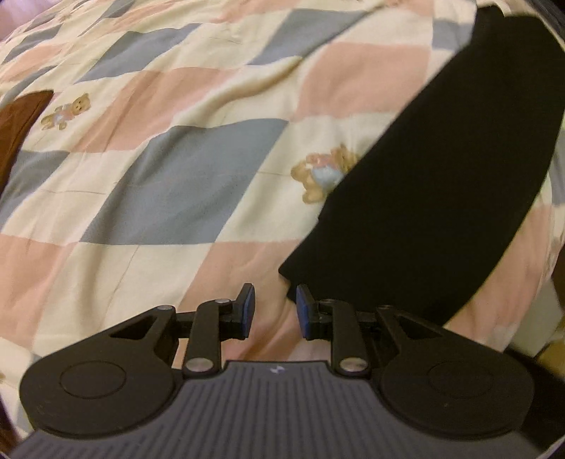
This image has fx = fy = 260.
[request] ok so pixel (422, 58) and the long black cloth garment located at (441, 184), which one is further away from the camera in this shot
[reply] pixel (422, 58)
[request] What's the distance to pixel (264, 51) from the camera position, in metres?
[reply] 0.28
[request] Please identify which of pixel (471, 327) and pixel (333, 28) is nearest the camera.
[reply] pixel (471, 327)
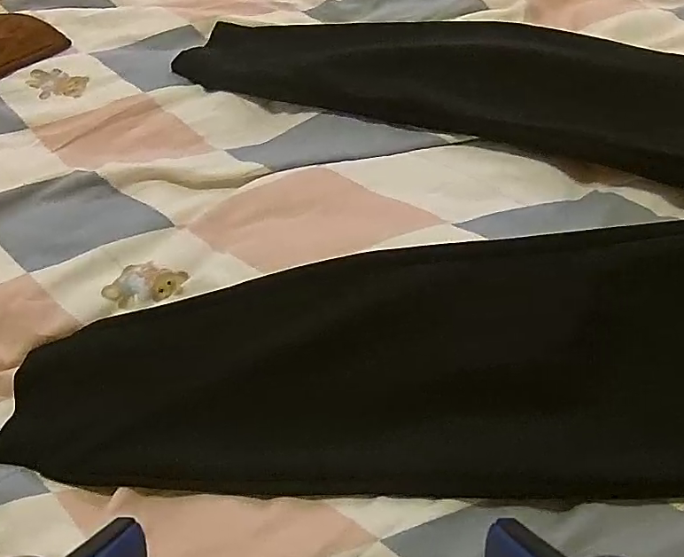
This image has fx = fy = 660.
[request] ok so pixel (348, 1) and the black trousers located at (508, 333), which one is further away from the camera in this shot
[reply] pixel (348, 1)
[request] What's the distance to pixel (171, 36) from the camera position, in metres?
[reply] 0.76
[request] Please identify which of pixel (222, 225) and pixel (268, 400) is nearest the camera.
[reply] pixel (268, 400)
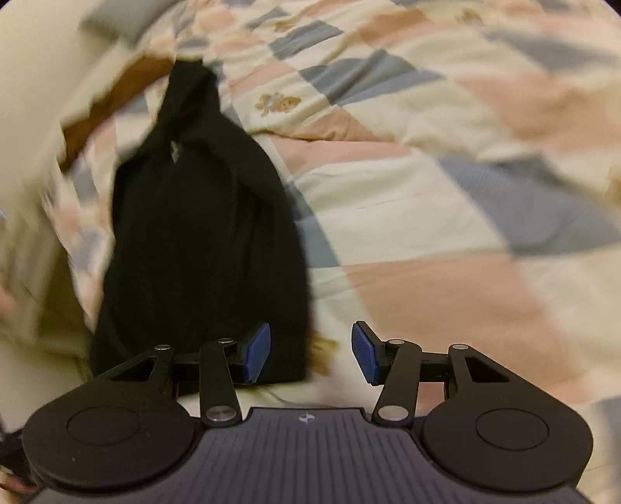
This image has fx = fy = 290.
[request] ok so the patchwork quilt located at (427, 186) and pixel (219, 33), which one is further away from the camera in this shot
[reply] pixel (219, 33)
[request] What's the distance to pixel (377, 259) from the camera position, in metres?
[reply] 0.24
[request] Please identify which of pixel (247, 236) and pixel (519, 334) is nearest the camera.
[reply] pixel (519, 334)
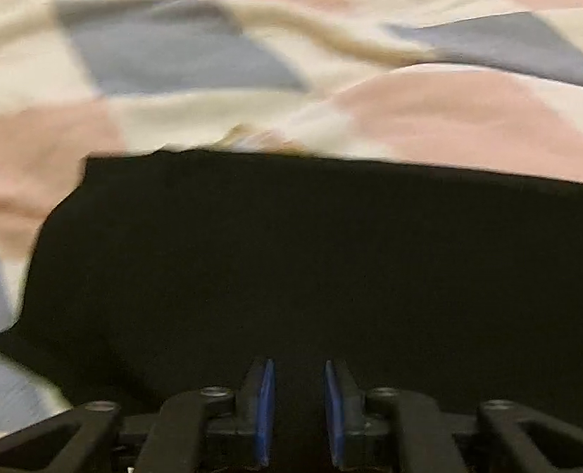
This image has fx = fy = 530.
[request] ok so the black garment located at (417, 284) and the checked quilt located at (239, 24), which one is further away from the camera in this shot
[reply] checked quilt
[request] What's the distance to pixel (43, 258) from the camera position, in metres?
[reply] 0.23
[request] Please identify which of pixel (414, 417) and pixel (336, 72) is nearest the camera.
[reply] pixel (414, 417)
